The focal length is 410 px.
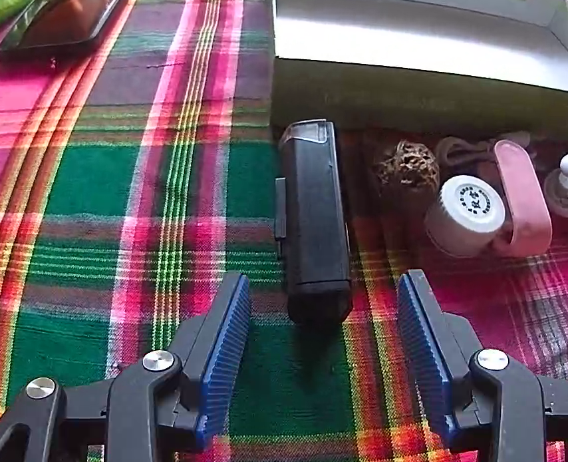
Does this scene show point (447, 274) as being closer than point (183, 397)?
No

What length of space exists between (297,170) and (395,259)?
4.8 centimetres

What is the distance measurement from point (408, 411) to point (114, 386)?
0.280 ft

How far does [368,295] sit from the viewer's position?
135 mm

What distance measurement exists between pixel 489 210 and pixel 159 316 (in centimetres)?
11.9

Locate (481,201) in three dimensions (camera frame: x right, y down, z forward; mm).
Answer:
(71, -9, 136)

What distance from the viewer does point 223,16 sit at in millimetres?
225

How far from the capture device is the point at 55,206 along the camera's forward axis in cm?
14.6

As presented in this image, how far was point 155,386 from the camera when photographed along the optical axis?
2.92 inches

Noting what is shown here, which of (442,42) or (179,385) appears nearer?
(179,385)

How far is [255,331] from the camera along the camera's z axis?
127 millimetres

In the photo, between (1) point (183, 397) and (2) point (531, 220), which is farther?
(2) point (531, 220)

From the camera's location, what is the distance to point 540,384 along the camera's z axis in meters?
0.066

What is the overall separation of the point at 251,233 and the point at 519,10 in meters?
0.281

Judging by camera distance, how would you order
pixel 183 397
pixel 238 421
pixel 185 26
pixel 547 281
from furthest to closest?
pixel 185 26 > pixel 547 281 > pixel 238 421 > pixel 183 397

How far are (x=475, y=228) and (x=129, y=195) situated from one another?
128 millimetres

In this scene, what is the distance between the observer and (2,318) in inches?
4.69

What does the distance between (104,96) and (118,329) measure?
4.63 inches

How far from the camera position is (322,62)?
14.2 cm

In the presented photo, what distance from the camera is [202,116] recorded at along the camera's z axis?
0.176 m

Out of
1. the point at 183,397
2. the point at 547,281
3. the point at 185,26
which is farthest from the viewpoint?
the point at 185,26

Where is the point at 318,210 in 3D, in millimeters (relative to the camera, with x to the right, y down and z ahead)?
(10, -6, 121)

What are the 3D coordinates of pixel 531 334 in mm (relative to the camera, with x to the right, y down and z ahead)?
(89, 41, 127)
